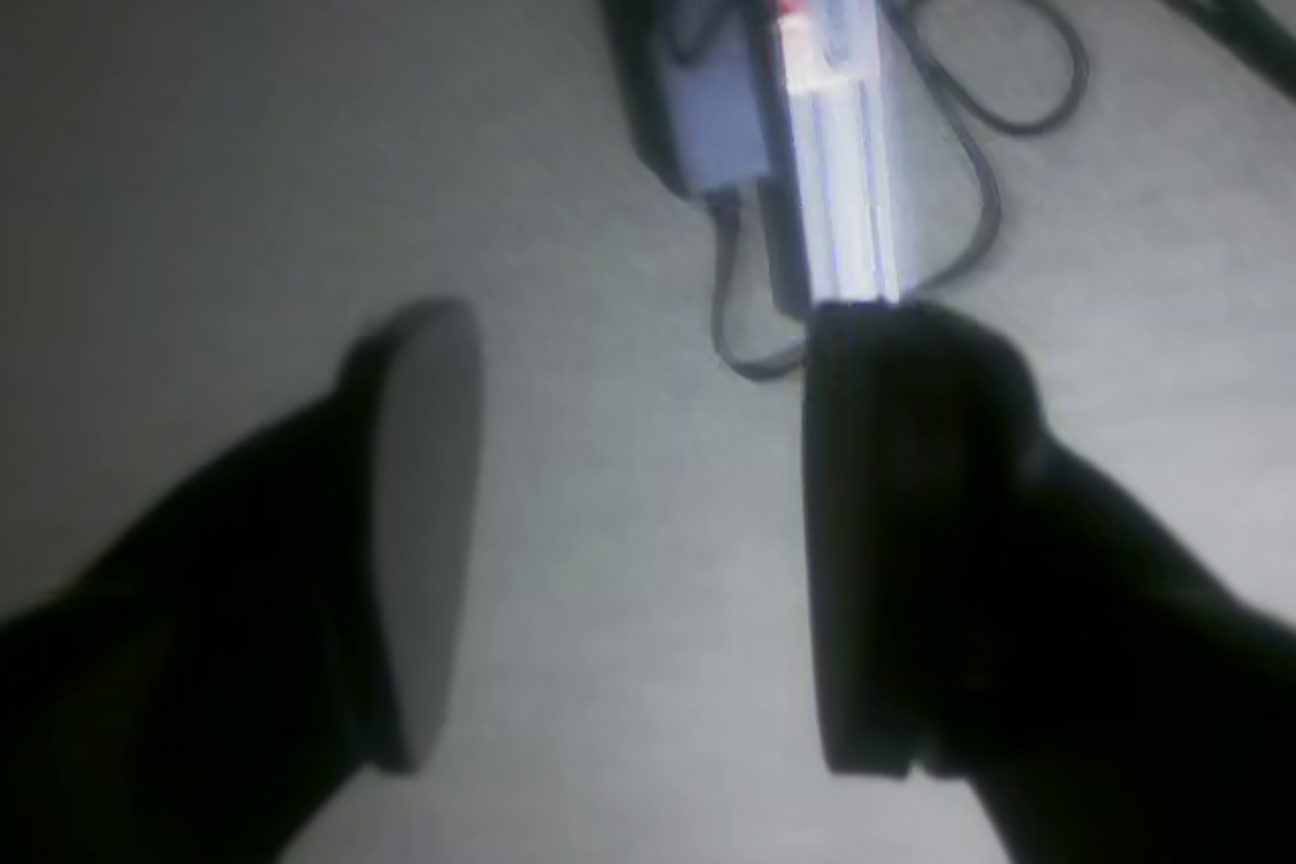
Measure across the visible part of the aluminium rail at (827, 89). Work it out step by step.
Real span ~ 6.4 cm
Endpoints: (782, 96), (886, 82)
Span in pixels = sqrt((886 - 782)**2 + (96 - 82)**2) = 105 px
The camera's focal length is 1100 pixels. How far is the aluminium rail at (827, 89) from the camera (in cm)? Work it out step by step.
Distance from the camera = focal length * real span / span in pixels = 1100 * 6.4 / 105 = 67.0 cm
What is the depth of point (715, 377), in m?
0.784
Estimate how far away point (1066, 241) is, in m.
0.769
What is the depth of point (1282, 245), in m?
0.791
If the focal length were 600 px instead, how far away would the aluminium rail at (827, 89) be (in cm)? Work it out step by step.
Distance from the camera = focal length * real span / span in pixels = 600 * 6.4 / 105 = 36.6 cm
